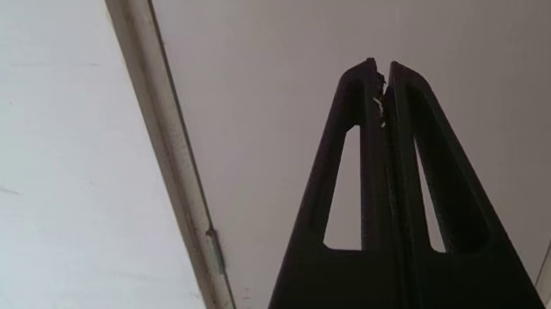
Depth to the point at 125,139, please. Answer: 26.8 in.
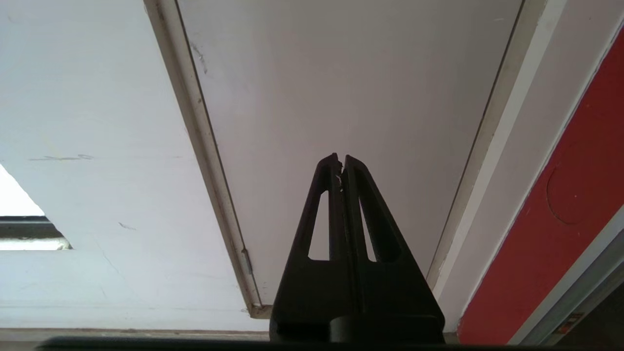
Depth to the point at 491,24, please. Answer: 18.1 in.
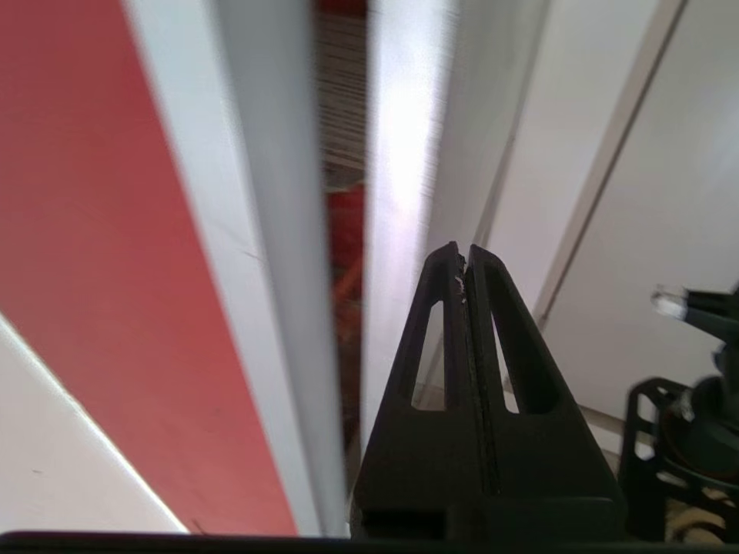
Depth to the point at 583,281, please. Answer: 40.8 in.
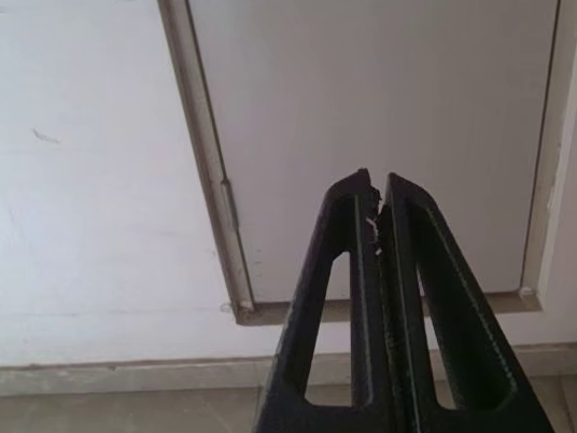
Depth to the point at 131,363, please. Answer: 53.9 in.
